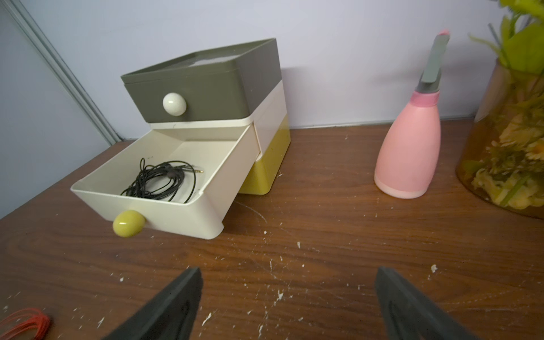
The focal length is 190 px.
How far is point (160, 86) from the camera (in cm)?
27.9
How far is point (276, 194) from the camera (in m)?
0.37
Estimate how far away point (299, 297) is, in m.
0.23
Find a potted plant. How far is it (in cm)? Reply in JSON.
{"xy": [501, 163], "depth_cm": 26.1}
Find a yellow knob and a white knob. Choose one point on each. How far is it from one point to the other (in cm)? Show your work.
Yellow knob: at (129, 222), depth ≈ 22.0 cm
White knob: at (174, 104), depth ≈ 27.1 cm
Difference across the image ≈ 14.7 cm
Depth difference = 27.1 - 22.0 = 5.1 cm
Total distance = √(difference across the image² + depth difference²) = √(14.7² + 5.1²) = 15.6 cm
